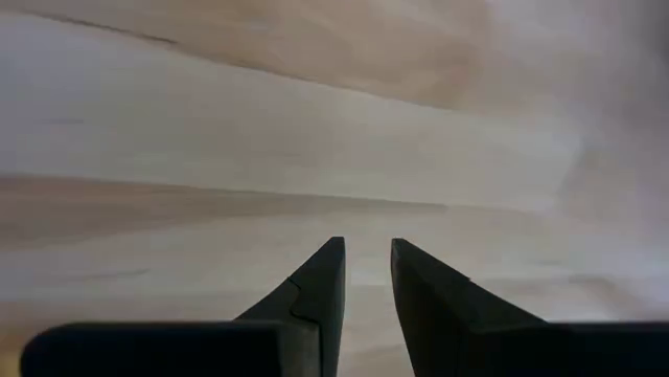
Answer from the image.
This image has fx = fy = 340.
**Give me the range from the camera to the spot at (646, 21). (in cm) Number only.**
16.4

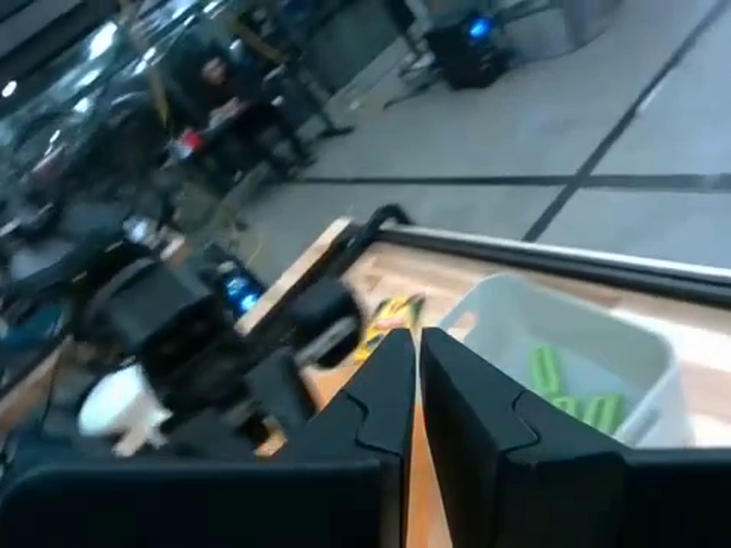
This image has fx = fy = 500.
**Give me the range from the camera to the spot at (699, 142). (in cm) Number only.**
175.9

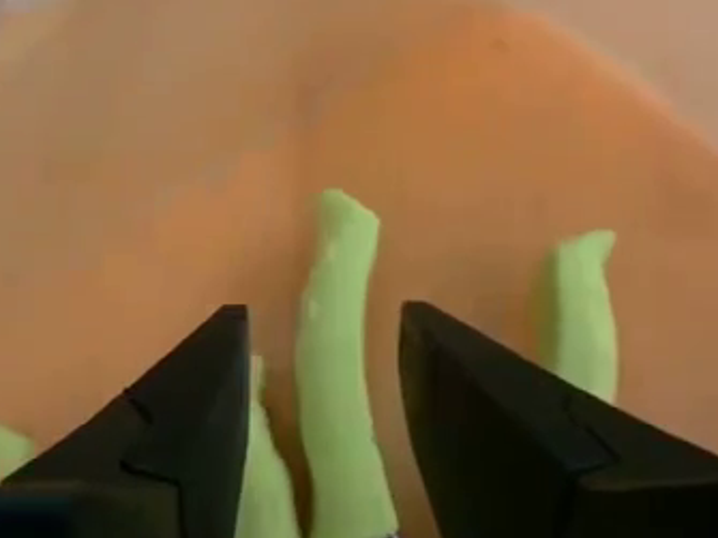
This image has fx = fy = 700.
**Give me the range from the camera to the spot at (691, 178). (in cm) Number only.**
18.3

